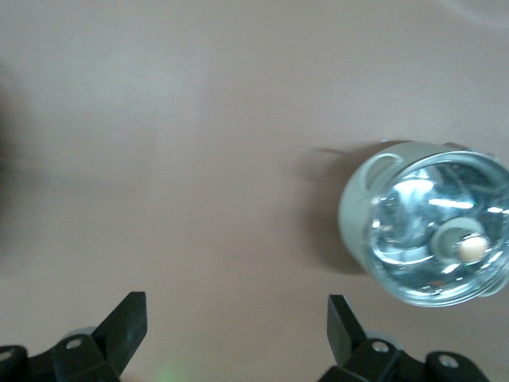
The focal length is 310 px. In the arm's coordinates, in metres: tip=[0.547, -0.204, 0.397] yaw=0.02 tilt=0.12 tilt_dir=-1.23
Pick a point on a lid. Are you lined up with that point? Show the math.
Lid: at (462, 228)
Where the gripper would land: (242, 185)
Gap right in the image ≈ 0.288 m
Gap up in the image ≈ -0.036 m
Image right, in the arm's axes = (cos(yaw), sin(yaw)) = (cos(0.02), sin(0.02)) = (1.000, 0.020)
Image up, in the arm's axes = (-sin(yaw), cos(yaw)) = (-0.020, 1.000)
Move = gap right · image right + gap up · image up = 0.288 · (1.000, 0.020) + (-0.036) · (-0.020, 1.000) = (0.289, -0.030) m
Goal = tip + move = (0.547, -0.204) + (0.289, -0.030) = (0.836, -0.234) m
Distance to move = √(0.289² + (-0.030)²) = 0.291 m
Lined up (within 0.02 m)? 0.291 ≥ 0.02, so no
